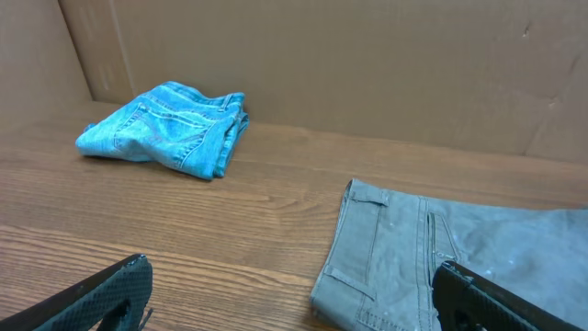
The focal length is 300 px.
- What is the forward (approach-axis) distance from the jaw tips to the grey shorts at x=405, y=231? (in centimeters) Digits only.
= 20.6
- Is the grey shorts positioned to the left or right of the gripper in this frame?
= right
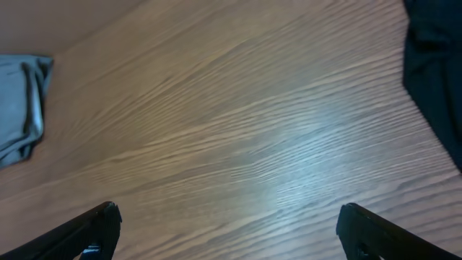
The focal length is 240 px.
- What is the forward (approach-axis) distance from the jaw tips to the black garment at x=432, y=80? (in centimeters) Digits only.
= 20.6
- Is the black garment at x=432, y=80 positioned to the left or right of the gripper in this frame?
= right
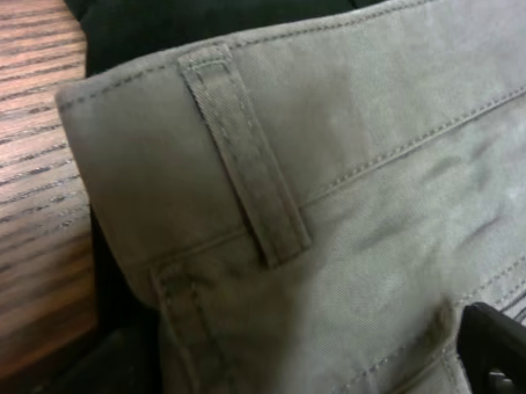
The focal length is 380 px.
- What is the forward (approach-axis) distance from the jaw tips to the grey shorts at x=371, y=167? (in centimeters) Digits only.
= 1.7
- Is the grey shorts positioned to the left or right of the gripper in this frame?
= right
